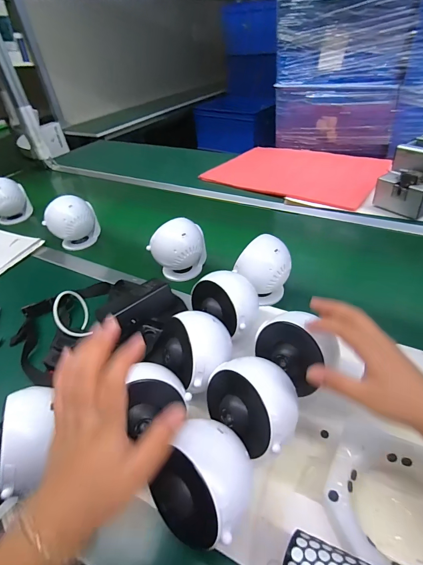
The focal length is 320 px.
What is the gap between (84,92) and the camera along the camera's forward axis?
2055mm

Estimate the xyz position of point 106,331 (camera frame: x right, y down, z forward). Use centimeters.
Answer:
(-8.3, 3.9, 25.5)

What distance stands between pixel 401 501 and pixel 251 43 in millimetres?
2701

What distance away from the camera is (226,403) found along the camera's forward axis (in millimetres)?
356

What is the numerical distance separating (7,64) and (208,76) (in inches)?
63.69

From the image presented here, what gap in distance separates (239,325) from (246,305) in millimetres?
31

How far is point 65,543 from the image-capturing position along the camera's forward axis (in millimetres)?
217

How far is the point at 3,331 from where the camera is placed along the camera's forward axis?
0.612 meters

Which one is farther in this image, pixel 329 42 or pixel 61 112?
pixel 61 112

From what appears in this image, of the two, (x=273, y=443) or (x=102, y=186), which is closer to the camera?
(x=273, y=443)

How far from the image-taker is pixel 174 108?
237.9 cm

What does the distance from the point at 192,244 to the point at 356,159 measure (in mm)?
848

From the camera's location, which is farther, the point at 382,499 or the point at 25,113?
the point at 25,113

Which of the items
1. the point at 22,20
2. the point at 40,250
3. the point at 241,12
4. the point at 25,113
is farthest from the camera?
the point at 241,12

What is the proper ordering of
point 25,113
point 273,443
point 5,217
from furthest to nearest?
1. point 25,113
2. point 5,217
3. point 273,443

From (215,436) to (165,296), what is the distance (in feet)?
1.020

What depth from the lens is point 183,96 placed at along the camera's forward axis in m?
2.407

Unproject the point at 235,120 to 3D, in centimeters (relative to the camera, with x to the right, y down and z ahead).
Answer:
(17.4, -114.1, 221.4)

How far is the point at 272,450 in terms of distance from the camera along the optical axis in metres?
0.322

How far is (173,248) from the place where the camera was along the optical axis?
621 millimetres

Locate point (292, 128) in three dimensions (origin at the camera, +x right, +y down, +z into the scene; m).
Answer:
(0.316, -0.593, 1.203)

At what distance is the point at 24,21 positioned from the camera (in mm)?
1623
